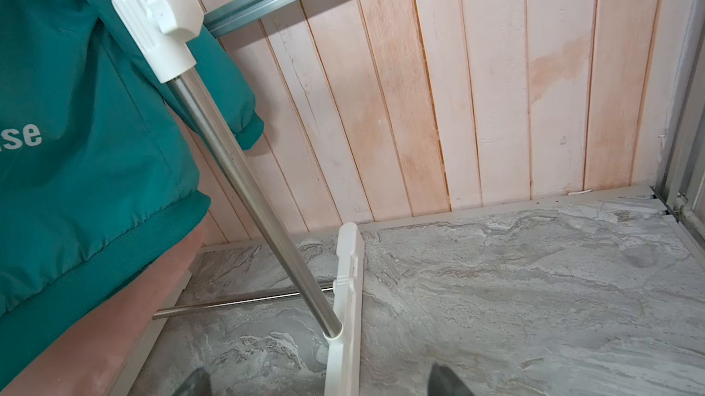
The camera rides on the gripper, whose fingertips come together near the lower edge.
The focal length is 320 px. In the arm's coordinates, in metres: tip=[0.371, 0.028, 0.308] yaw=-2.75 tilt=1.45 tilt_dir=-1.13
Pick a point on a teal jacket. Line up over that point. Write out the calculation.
Teal jacket: at (37, 178)
Going straight down, the gripper lands: below the picture
Gap right in the picture ≈ -0.275 m
Gap up in the picture ≈ 0.212 m
Picture right, in the arm's axes = (cos(yaw), sin(yaw)) = (cos(-2.75), sin(-2.75)) = (-0.924, -0.382)
Picture up, in the arm's axes = (-sin(yaw), cos(yaw)) = (0.382, -0.924)
Move = gap right × picture right + gap up × picture up = -0.275 × (-0.924, -0.382) + 0.212 × (0.382, -0.924) = (0.335, -0.091) m
Goal = tip + move = (0.371, 0.028) + (0.335, -0.091) = (0.706, -0.063) m
Length of the move = √(0.335² + (-0.091)²) = 0.347 m
Already lined up (within 0.02 m)? 0.347 ≥ 0.02, so no
